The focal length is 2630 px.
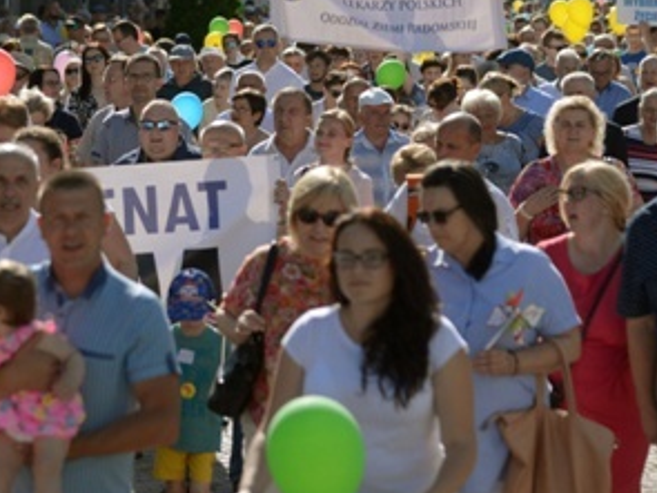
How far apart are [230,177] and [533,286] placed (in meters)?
3.72

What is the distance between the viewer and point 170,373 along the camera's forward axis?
690 centimetres

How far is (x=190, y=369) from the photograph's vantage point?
1061 cm

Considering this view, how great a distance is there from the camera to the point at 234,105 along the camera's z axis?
14.9 metres

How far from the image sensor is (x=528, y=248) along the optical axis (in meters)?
8.17

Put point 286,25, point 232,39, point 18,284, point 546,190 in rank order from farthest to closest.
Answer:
point 232,39 → point 286,25 → point 546,190 → point 18,284

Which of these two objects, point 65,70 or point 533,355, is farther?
point 65,70

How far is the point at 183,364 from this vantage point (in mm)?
10689

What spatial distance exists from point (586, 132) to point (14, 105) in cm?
241

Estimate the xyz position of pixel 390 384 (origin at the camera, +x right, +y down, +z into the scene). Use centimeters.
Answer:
(16, 36, 685)

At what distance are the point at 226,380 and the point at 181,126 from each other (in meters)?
4.03

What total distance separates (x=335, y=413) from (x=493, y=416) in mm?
2674

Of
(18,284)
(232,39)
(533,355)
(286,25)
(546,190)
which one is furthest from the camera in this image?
(232,39)

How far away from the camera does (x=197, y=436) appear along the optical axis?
10513mm

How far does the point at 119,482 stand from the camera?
6.94 metres

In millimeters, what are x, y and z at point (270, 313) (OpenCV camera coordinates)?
(-193, 222, 8769)

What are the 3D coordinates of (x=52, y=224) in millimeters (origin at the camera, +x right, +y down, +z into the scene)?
(-722, -58, 6873)

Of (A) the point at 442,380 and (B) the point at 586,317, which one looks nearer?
(A) the point at 442,380

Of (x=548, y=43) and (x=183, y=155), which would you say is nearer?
(x=183, y=155)

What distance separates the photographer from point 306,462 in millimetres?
5594

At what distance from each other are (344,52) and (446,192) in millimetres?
13582

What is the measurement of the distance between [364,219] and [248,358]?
1988 mm

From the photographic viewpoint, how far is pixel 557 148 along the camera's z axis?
10.9m
